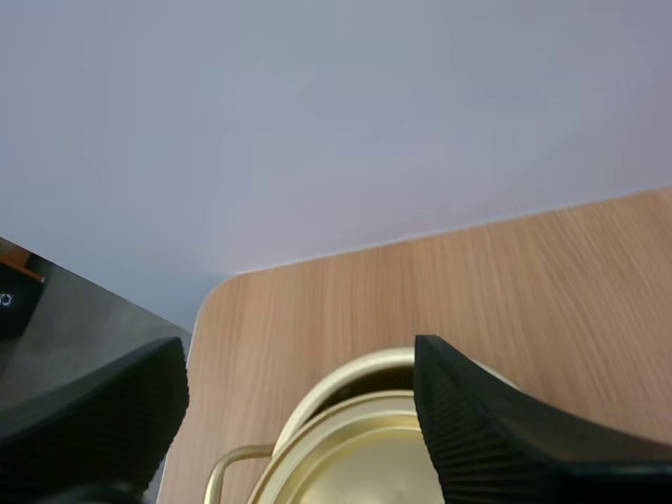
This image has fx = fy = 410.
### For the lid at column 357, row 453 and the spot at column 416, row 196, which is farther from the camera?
The spot at column 416, row 196

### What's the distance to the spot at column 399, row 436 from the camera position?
214 mm

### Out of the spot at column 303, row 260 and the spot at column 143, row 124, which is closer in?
The spot at column 143, row 124

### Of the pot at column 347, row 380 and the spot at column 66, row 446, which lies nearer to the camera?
The spot at column 66, row 446

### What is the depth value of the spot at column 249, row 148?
281 mm

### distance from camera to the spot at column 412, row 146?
280 mm

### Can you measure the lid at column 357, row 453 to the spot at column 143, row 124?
238 mm

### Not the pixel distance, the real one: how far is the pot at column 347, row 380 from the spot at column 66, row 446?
189 mm

